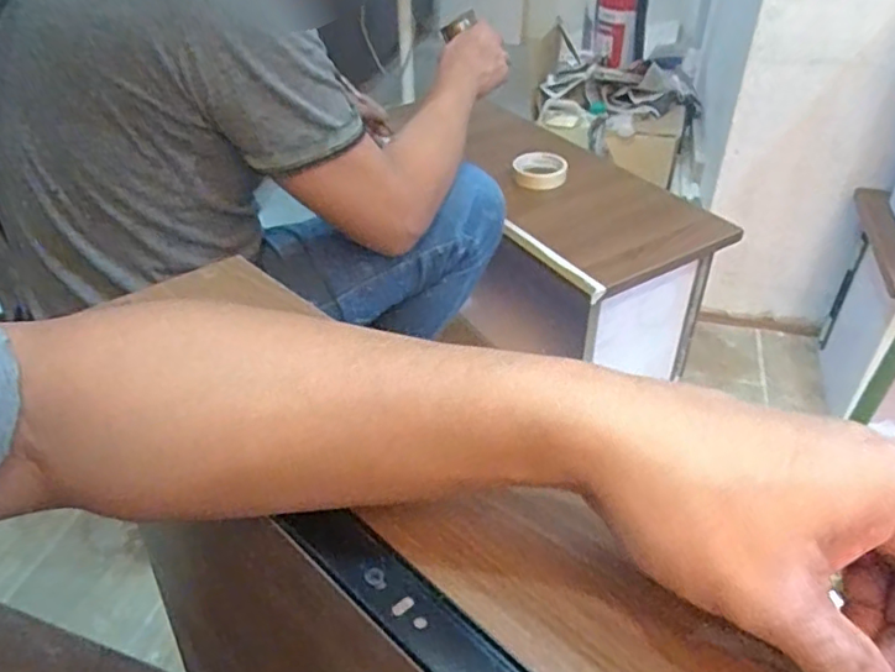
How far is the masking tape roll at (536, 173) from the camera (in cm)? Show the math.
Endpoints: (512, 169), (568, 169)
Physical size ≈ 9.5 cm
Size in the image = 568 - 512 = 56 px
Focal length ≈ 700 px
Distance = focal length * physical size / size in the image = 700 * 9.5 / 56 = 118.8 cm
